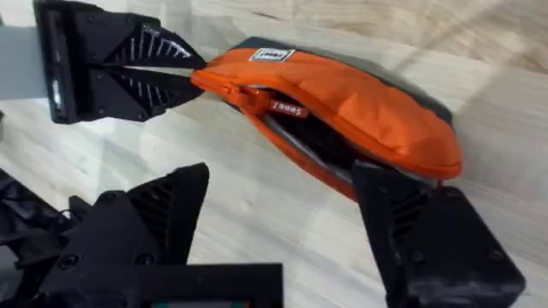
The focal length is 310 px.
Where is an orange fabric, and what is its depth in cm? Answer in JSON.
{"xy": [372, 112], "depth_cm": 20.1}
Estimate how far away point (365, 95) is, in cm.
20.7
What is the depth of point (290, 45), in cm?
30.2
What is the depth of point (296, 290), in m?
0.38
